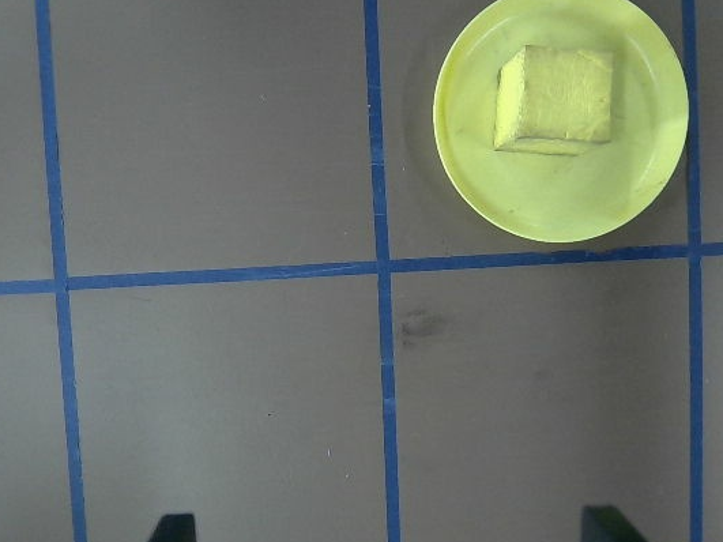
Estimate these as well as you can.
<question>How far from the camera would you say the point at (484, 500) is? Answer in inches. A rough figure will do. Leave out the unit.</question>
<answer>19</answer>
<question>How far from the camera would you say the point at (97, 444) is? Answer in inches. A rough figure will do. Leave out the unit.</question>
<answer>19</answer>
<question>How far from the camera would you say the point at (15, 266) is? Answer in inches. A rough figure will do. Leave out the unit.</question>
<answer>18</answer>
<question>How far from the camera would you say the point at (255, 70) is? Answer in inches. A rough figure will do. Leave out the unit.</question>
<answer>18</answer>
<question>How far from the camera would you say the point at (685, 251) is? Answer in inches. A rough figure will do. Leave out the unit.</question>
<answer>19</answer>
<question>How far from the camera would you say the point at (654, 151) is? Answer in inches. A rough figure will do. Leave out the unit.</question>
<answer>19</answer>
